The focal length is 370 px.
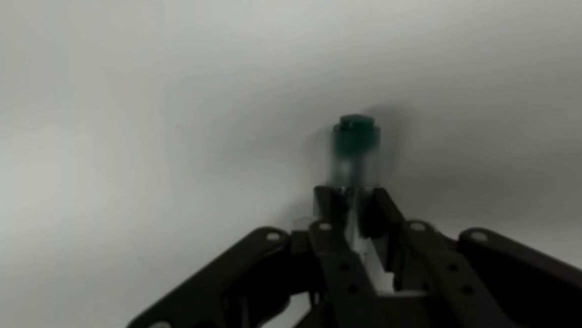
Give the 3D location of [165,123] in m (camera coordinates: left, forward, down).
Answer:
(0.061, 0.179, -0.020)

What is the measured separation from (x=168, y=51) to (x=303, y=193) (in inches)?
3.63

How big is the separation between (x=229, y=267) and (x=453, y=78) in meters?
0.123

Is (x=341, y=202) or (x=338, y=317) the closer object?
(x=338, y=317)

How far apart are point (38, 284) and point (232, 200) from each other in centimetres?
13.5

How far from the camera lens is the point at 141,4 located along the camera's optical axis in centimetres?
16.5

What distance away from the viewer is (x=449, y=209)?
174 mm

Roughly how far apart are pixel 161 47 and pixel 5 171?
0.114 m

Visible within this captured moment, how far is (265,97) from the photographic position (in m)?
0.170

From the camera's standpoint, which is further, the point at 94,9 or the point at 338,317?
the point at 94,9

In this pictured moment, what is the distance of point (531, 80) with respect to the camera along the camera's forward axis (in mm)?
155

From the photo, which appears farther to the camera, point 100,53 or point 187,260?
point 187,260

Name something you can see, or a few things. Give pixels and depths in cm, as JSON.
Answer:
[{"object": "marker", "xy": [357, 137], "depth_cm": 15.0}]

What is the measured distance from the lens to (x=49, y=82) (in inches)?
7.11

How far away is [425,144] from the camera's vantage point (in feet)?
0.550

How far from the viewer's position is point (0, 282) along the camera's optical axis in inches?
8.57

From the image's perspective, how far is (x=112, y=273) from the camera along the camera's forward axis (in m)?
0.206

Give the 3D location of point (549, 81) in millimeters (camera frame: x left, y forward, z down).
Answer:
(-108, 155, -34)
